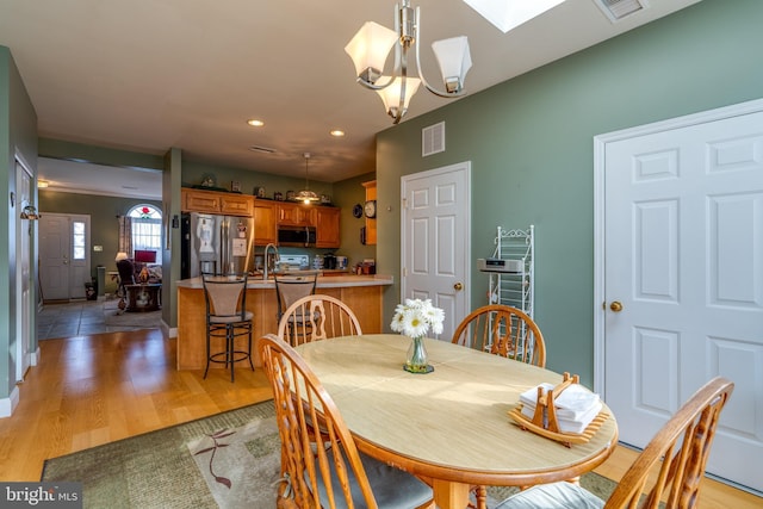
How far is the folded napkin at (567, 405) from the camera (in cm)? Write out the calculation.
Edges: (519, 405), (602, 408)
True size ~ 23.1 cm
Apparent size = sqrt((602 - 519)**2 + (408 - 405)**2) = 83 px
Focal length ~ 350 px
Distance = focal length * true size / apparent size = 350 * 23.1 / 83 = 97.4 cm
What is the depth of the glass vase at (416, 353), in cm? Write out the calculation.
Edges: (418, 336), (418, 373)
True size ~ 15.6 cm
Apparent size = 373 - 336 = 37 px
Distance = focal length * true size / apparent size = 350 * 15.6 / 37 = 147.6 cm
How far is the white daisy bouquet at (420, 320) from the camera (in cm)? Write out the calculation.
Edges: (392, 318), (444, 318)
True size ~ 21.7 cm
Apparent size = 444 - 392 = 52 px
Distance = focal length * true size / apparent size = 350 * 21.7 / 52 = 146.1 cm
